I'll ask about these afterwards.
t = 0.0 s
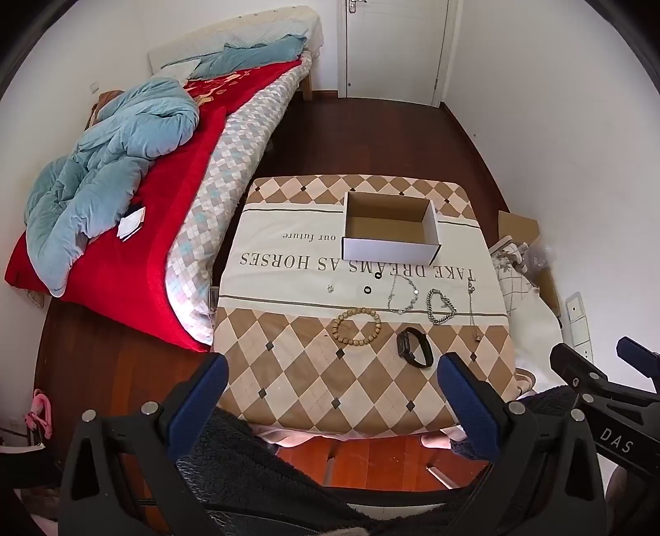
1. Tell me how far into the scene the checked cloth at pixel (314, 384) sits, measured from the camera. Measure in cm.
about 38.3 cm
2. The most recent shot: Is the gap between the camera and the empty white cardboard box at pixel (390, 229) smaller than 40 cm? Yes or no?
no
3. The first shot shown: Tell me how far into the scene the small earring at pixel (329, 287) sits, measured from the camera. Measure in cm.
about 46.3 cm
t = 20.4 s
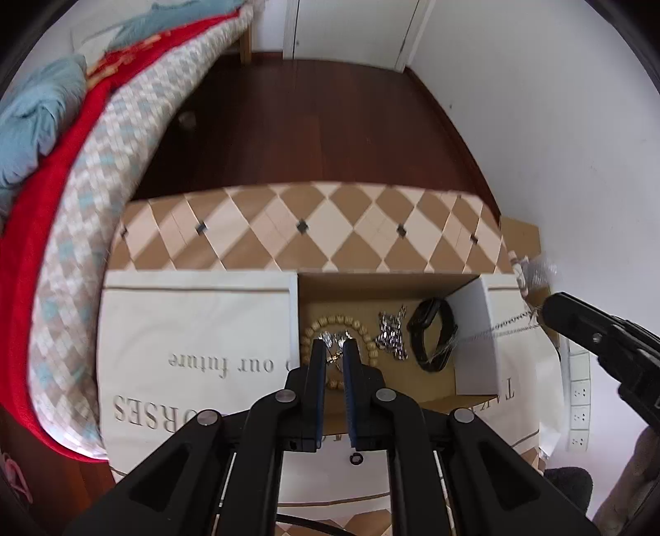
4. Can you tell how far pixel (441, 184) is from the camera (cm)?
about 99.5 cm
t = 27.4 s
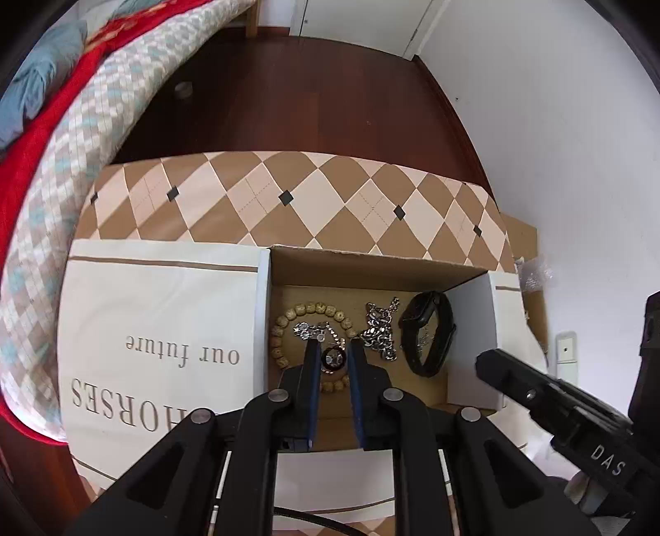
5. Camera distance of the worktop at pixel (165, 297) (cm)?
about 18.5 cm
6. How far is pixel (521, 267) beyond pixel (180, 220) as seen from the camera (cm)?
about 44.5 cm
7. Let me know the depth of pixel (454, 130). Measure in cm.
about 108.0 cm
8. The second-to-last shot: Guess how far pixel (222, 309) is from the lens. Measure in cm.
about 23.7 cm
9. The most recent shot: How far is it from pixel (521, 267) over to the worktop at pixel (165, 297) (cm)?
about 89.0 cm
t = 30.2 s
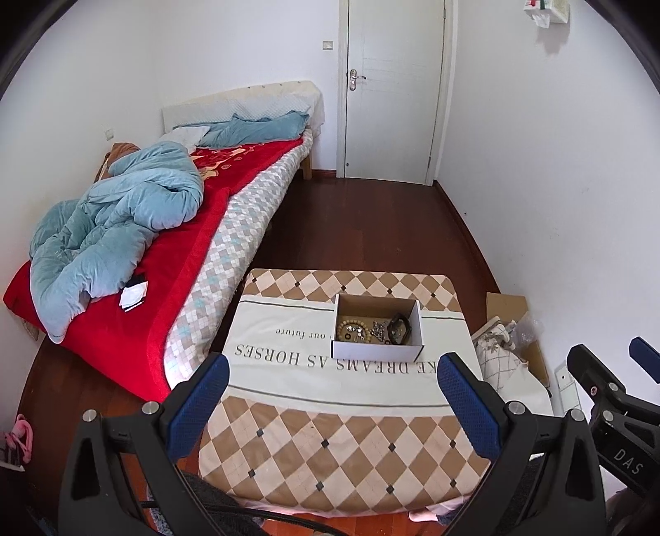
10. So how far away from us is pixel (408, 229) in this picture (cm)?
about 167.3 cm
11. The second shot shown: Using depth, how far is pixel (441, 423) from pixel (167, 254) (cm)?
about 29.8 cm
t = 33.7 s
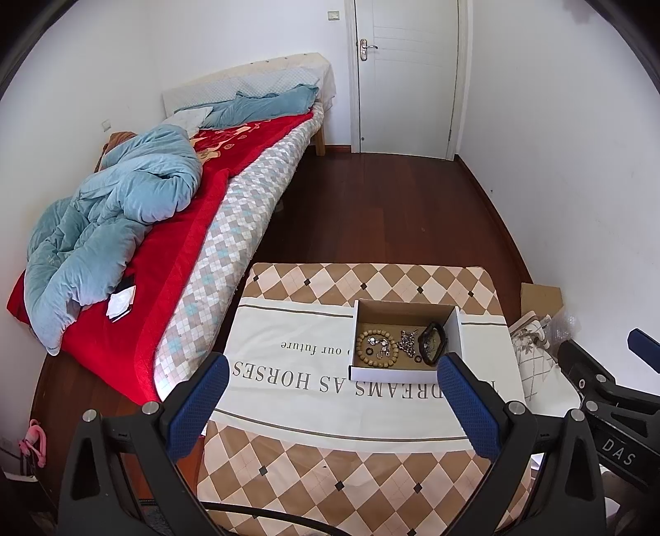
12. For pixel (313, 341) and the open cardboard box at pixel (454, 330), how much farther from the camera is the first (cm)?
about 6.3 cm
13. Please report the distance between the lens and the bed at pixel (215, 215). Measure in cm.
about 68.1 cm
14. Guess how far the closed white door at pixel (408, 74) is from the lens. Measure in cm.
about 142.0 cm
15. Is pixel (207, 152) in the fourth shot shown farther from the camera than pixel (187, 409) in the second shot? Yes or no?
yes
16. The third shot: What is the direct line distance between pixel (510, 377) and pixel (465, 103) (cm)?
about 144.8 cm
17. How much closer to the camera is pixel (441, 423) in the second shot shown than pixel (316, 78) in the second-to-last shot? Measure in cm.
153.9 cm
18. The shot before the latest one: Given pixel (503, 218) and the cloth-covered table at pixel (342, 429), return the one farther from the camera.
pixel (503, 218)
